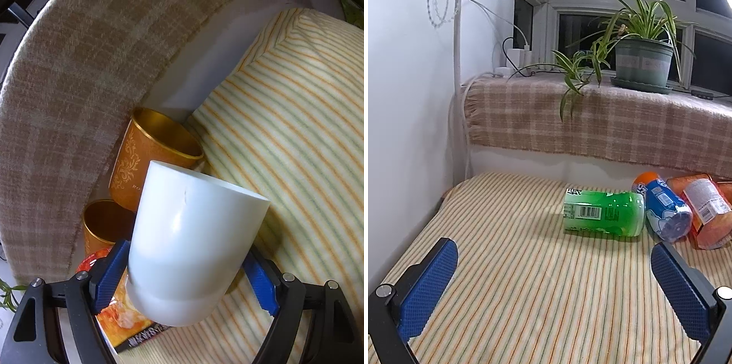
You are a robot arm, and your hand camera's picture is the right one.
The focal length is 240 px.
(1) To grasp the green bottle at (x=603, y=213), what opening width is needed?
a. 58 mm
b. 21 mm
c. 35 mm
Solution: a.
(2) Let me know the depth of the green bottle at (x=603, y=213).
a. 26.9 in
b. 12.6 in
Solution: b.
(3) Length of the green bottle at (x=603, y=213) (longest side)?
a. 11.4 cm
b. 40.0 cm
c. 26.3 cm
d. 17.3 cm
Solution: a.
